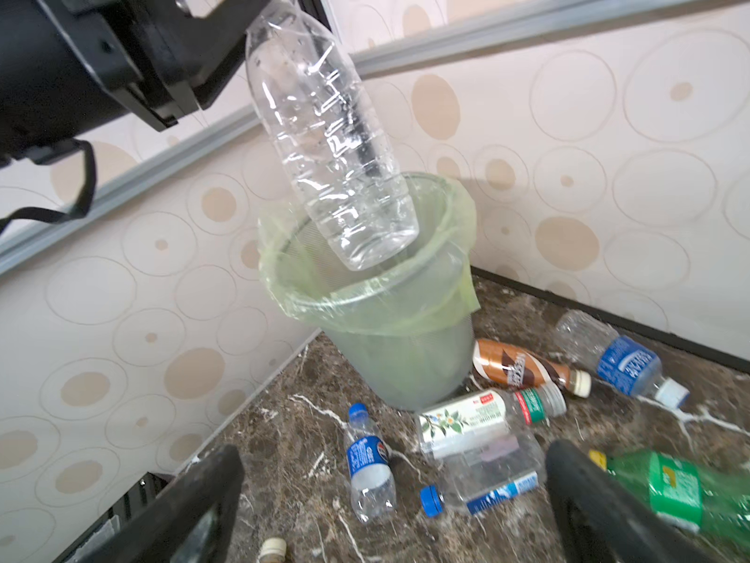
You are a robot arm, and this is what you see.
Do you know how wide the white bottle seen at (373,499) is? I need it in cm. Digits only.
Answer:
5.5
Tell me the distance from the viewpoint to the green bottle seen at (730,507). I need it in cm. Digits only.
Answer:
29.7
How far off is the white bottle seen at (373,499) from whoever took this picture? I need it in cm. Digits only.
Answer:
40.6
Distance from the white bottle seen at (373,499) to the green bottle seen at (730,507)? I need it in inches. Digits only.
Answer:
14.4
